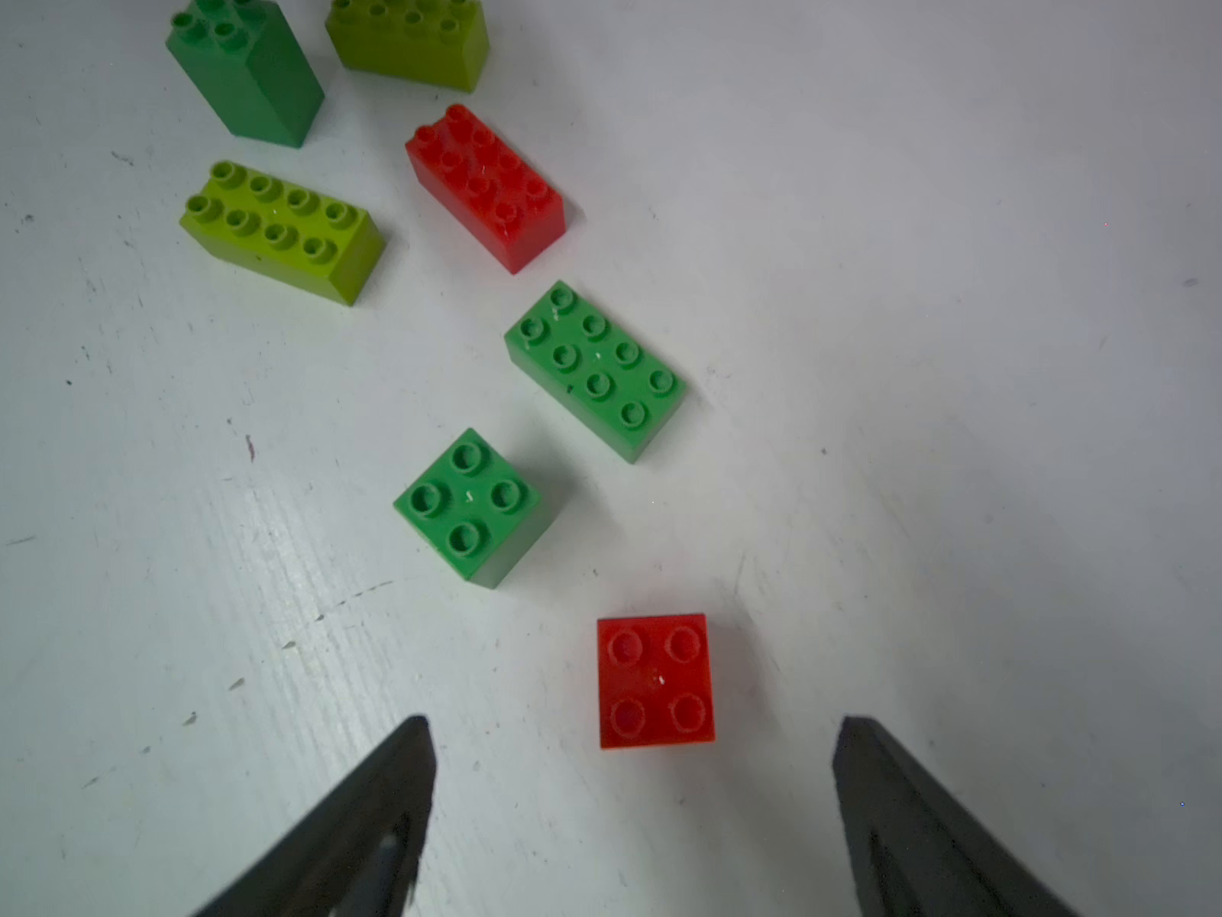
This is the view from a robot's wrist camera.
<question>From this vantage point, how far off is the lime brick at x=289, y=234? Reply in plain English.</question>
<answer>Approximately 7.7 in.</answer>
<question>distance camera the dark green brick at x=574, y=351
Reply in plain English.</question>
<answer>Close to 7.4 in.</answer>
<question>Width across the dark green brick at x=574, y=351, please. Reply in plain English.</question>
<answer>Somewhere near 1.3 in.</answer>
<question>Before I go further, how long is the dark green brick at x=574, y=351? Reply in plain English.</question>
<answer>Around 2.5 in long.</answer>
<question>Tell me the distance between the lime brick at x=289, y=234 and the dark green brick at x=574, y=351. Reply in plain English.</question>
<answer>I get 4.6 in.</answer>
